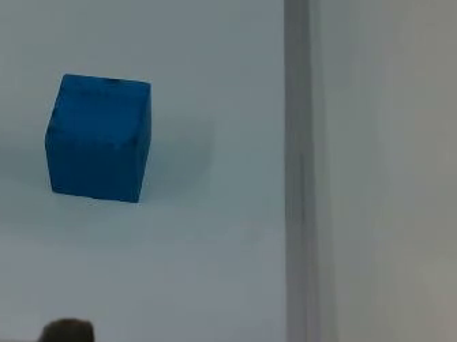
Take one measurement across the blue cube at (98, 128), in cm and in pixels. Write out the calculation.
Physical span: about 6.8 cm
Endpoints: (91, 198), (104, 78)
Span in pixels = sqrt((104 - 91)^2 + (198 - 78)^2) = 121 px
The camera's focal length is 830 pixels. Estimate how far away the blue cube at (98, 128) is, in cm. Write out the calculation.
Depth = focal length * physical span / span in pixels = 830 * 6.8 / 121 = 46.6 cm
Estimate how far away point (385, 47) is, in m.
0.543
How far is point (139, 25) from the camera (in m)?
0.559
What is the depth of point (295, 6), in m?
0.564
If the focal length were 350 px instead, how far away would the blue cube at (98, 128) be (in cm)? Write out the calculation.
Depth = focal length * physical span / span in pixels = 350 * 6.8 / 121 = 19.7 cm
